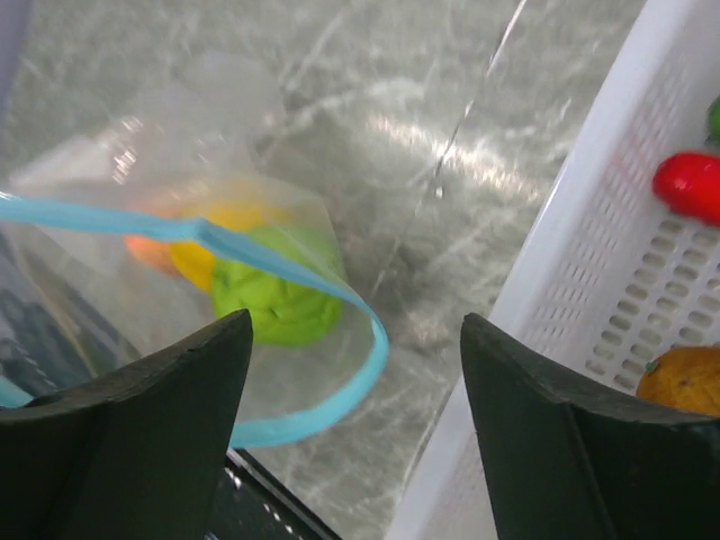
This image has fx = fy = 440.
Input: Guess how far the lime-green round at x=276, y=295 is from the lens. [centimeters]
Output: 21.4 centimeters
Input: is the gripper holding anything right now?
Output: no, there's nothing held between its fingers.
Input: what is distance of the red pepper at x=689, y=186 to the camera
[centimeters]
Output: 20.3 centimeters
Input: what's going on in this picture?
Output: a gripper with two dark fingers is above a grey surface, with a clear blue-rimmed bag holding colourful items on the left and a white plastic basket with more items on the right.
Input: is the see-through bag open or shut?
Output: it's open
